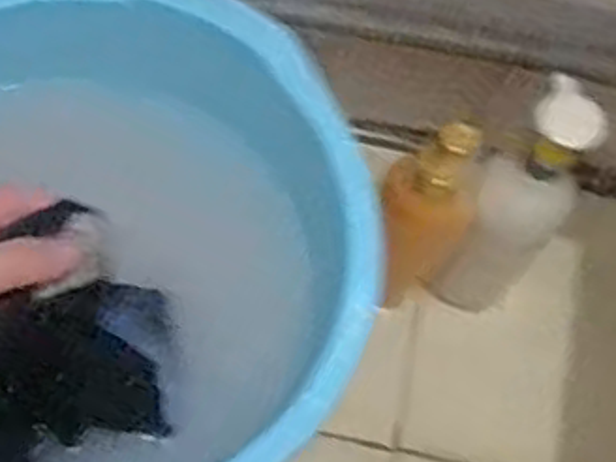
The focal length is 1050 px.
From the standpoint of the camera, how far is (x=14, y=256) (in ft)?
1.403

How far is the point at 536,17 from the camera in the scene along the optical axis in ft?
2.894

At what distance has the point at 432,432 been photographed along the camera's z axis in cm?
98.3

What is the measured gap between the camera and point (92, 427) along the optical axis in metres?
0.610

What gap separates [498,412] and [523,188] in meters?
0.232

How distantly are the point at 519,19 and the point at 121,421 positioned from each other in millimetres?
475

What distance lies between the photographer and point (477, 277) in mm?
975

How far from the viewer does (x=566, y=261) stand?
99.3 centimetres

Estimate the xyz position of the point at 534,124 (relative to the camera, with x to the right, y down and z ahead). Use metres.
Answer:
(0.162, -0.076, 0.820)

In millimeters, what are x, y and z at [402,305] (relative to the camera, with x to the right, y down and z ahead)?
(83, 68, 976)

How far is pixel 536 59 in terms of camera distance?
2.938 ft

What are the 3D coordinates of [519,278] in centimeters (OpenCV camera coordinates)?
(18.5, 4.4, 98.8)

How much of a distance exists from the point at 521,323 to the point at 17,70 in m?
0.523

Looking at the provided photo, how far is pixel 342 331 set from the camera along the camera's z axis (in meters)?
0.578

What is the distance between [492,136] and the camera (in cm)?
85.0

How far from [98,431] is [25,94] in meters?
0.235

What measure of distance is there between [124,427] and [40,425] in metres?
0.051
